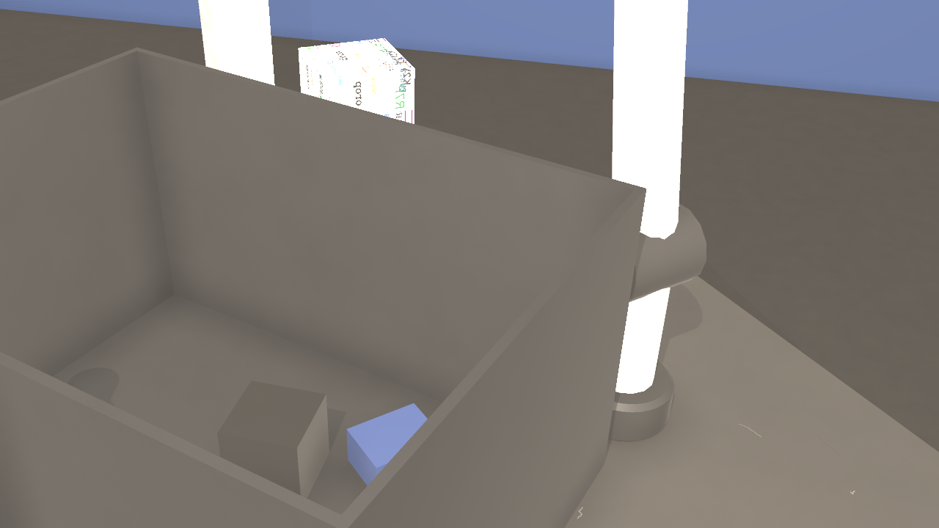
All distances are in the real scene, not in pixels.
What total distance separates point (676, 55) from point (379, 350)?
31.0 centimetres

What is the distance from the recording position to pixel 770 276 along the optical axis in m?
2.441

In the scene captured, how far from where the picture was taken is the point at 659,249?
62.6cm

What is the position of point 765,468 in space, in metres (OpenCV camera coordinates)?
(0.209, 0.144, 0.685)

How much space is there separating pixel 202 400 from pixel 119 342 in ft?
0.341

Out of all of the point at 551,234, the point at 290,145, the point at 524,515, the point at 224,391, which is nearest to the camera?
the point at 524,515

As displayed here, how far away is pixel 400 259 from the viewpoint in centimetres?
67.9

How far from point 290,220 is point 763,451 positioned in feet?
1.255

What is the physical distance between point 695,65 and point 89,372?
122.10 inches

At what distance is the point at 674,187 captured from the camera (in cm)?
62.0

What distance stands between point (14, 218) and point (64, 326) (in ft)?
0.345

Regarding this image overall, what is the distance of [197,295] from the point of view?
32.10 inches

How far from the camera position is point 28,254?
0.681 meters

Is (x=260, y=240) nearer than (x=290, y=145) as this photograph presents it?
No

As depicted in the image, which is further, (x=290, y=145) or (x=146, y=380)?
(x=146, y=380)

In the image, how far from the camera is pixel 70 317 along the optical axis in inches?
28.84

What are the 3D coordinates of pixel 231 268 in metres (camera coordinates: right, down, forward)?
(-0.190, 0.004, 0.776)

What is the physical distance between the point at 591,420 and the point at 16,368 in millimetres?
340

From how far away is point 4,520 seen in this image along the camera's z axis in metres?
0.484

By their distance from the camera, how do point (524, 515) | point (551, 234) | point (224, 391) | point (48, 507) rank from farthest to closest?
point (224, 391) → point (551, 234) → point (524, 515) → point (48, 507)

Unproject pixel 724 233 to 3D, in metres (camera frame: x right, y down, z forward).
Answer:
(0.685, -0.082, 2.610)

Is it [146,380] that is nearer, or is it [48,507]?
[48,507]

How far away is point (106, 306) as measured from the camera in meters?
0.763
